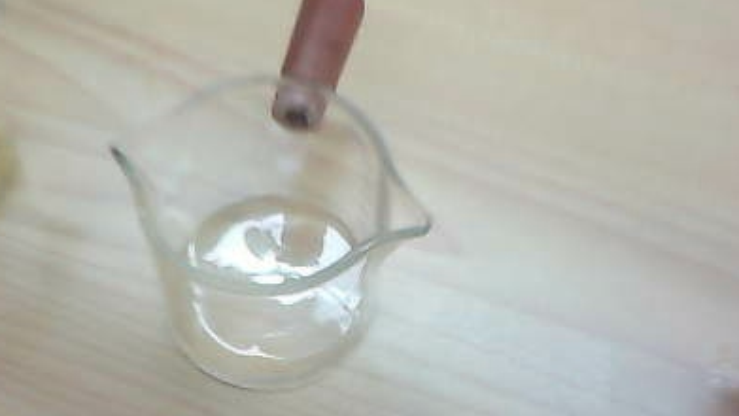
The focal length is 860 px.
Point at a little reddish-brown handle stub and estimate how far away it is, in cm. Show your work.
Location: (331, 8)
Endpoints: (290, 43), (343, 63)
Apparent size = √((343 - 290)² + (63 - 43)²) = 57 px
Actual size ≈ 1.6 cm
Distance from the camera = focal length · actual size / apparent size = 860 · 1.6 / 57 = 24.1 cm
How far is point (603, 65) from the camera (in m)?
0.293
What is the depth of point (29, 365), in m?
0.231
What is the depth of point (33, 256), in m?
0.249
